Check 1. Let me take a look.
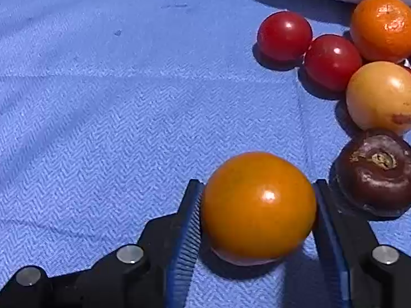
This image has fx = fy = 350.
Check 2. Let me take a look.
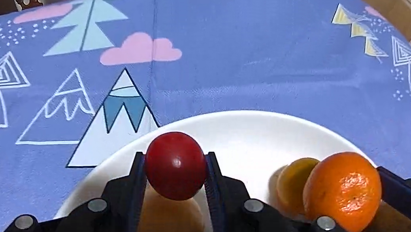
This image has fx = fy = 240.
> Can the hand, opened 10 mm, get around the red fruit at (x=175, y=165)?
no
